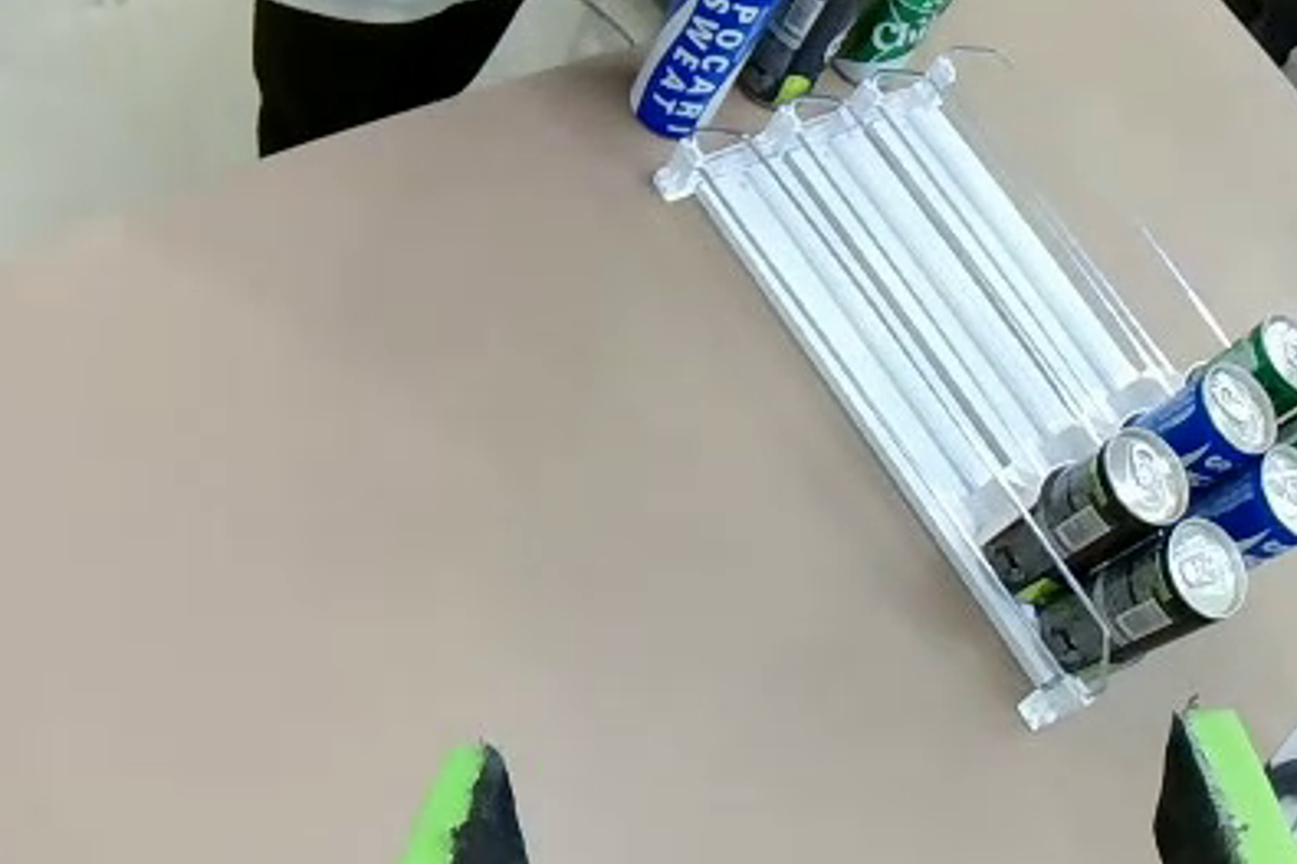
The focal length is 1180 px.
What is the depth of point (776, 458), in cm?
63.7
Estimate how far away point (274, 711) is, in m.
0.48
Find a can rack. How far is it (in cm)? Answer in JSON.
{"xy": [973, 343], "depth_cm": 72.3}
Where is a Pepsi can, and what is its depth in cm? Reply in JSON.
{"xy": [1216, 422], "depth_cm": 57.6}
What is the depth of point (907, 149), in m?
0.77
